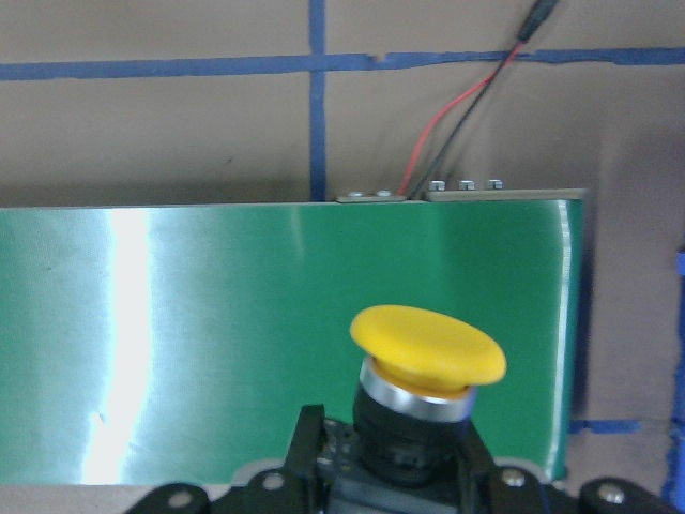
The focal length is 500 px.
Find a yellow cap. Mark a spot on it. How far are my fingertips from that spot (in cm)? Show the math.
Where the fingertips would meet: at (381, 436), depth ≈ 16.0 cm
Yellow cap: at (426, 352), depth ≈ 13.2 cm
Ahead = object depth - fingertip depth = 13.2 - 16.0 = -2.8 cm
Right of the fingertips ≈ 1.0 cm
Down from the fingertips ≈ -3.2 cm
Straight-line distance = √(ahead² + right² + down²) = √((-2.8)² + 1.0² + (-3.2)²) = 4.4 cm
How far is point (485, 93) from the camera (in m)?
0.339
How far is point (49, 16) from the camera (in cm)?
33.8
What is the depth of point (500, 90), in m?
0.339
